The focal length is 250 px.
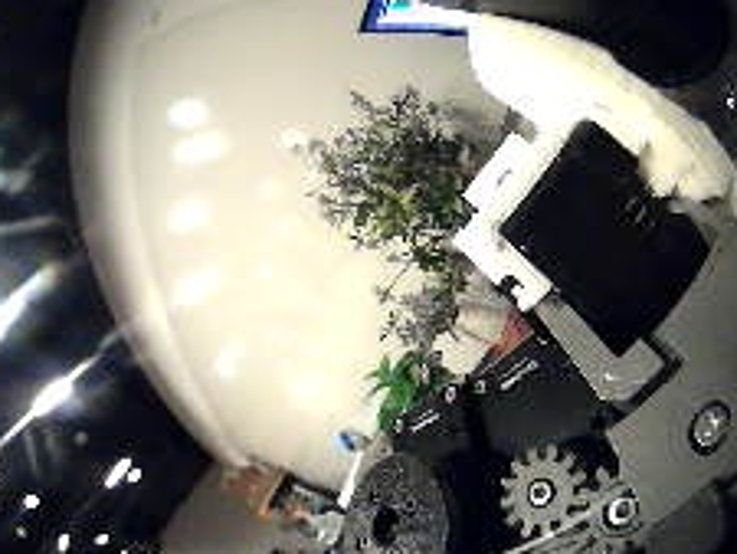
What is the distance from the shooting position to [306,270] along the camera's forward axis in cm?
67.0

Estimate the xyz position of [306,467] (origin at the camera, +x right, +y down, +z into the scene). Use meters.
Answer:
(-0.484, 1.494, 1.642)

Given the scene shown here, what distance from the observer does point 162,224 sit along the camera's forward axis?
33.36 inches

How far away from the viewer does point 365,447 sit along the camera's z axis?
2.091 ft

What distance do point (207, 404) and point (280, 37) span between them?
241.3 centimetres

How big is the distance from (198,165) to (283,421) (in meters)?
1.312

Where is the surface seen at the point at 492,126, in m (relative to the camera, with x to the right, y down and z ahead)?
(0.222, -0.263, 0.358)

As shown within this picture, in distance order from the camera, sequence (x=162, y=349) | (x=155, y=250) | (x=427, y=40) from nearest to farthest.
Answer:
1. (x=427, y=40)
2. (x=155, y=250)
3. (x=162, y=349)

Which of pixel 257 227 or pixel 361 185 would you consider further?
pixel 257 227

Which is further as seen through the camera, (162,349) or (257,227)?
(162,349)

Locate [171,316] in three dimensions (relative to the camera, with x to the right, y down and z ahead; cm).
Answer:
(-112.0, 25.3, 118.8)

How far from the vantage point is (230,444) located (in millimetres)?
2320

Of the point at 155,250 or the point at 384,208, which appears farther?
the point at 155,250

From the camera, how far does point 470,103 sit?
0.351 meters

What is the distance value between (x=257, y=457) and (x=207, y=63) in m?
3.094

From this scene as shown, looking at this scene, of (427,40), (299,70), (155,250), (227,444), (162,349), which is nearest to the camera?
(427,40)

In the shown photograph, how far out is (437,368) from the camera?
40.0 cm

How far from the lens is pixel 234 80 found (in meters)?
0.466

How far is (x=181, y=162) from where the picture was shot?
65.5cm

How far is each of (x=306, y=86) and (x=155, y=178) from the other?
78.9 cm

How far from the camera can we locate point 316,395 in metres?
0.969

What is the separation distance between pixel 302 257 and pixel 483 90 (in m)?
0.565

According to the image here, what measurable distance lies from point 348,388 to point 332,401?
152 mm
